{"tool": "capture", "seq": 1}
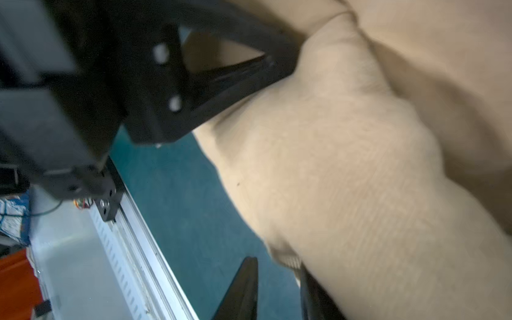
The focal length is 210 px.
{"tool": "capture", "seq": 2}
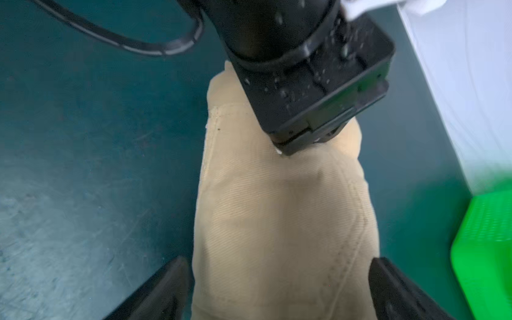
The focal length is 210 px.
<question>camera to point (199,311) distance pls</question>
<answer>111 millimeters.</answer>
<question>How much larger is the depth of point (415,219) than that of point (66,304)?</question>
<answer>220 millimeters.</answer>
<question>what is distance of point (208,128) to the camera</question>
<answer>160 millimeters.</answer>
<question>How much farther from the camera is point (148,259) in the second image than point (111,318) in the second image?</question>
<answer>101 millimeters.</answer>
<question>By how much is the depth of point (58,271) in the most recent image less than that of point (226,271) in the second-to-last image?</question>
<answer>47 millimeters.</answer>
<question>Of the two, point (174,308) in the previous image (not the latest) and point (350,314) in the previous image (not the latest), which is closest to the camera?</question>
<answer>Point (350,314) in the previous image (not the latest).</answer>
